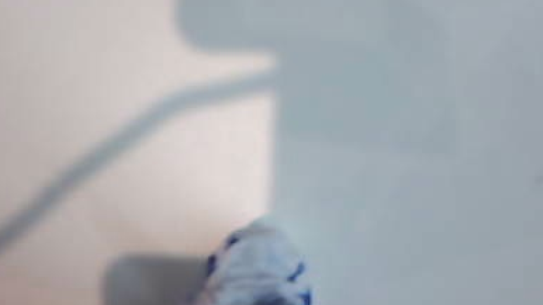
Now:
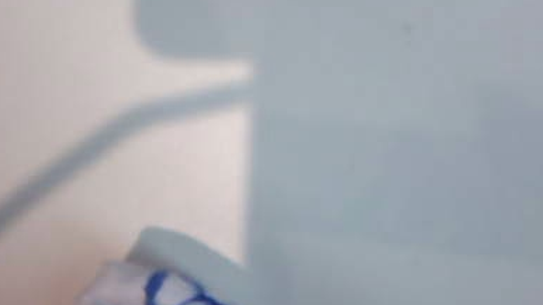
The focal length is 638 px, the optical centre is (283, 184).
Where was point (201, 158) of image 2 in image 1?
[231, 137]
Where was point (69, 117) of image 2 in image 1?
[117, 102]
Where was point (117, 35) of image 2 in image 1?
[160, 32]
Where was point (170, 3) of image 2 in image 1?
[206, 5]
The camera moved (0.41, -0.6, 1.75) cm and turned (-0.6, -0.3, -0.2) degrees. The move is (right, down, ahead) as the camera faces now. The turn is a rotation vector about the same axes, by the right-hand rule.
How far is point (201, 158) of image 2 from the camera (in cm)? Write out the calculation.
Match in image 1: (231, 137)
Lens distortion: small
Without the rotation = (231, 137) rotated by (0.6, 0.3, 0.2) degrees = (234, 130)
Disparity in x = 234 - 201 = 33 px
Pixels from centre = 234 - 283 = -49 px
Depth = (focal length * move right - pixels from centre * move ahead) / disparity = (638 * 0.41 - (-49) * 1.75) / 33 = (261.58 - (-85.75)) / 33 = 347.33 / 33 = 10.5 cm
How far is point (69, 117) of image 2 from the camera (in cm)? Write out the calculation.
Match in image 1: (117, 102)
Lens distortion: small
Without the rotation = (117, 102) rotated by (0.6, 0.3, 0.2) degrees = (121, 95)
Disparity in x = 121 - 69 = 52 px
Pixels from centre = 121 - 283 = -162 px
Depth = (focal length * move right - pixels from centre * move ahead) / disparity = (638 * 0.41 - (-162) * 1.75) / 52 = (261.58 - (-283.5)) / 52 = 545.08 / 52 = 10.5 cm
